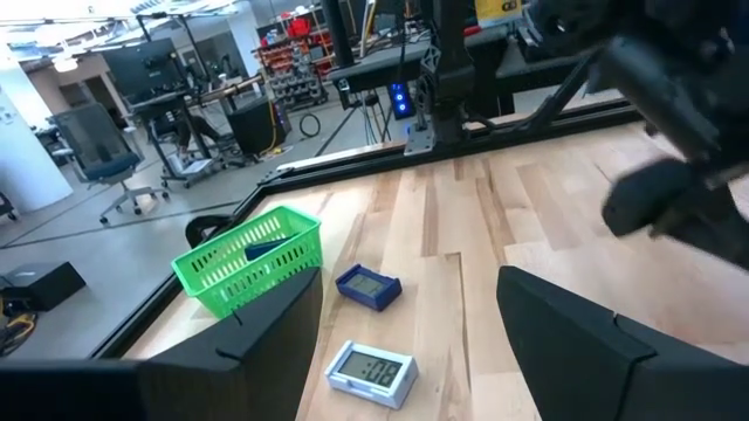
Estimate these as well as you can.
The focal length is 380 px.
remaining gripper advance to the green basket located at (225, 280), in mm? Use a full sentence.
Only counting the approach direction, the green basket located at (225, 280) is forward of the fingertip plane by 231 mm.
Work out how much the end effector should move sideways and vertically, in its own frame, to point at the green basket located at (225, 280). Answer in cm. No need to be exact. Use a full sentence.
In the gripper frame, pointing the fingers straight at the green basket located at (225, 280) calls for a shift of 16 cm to the left and 13 cm down.
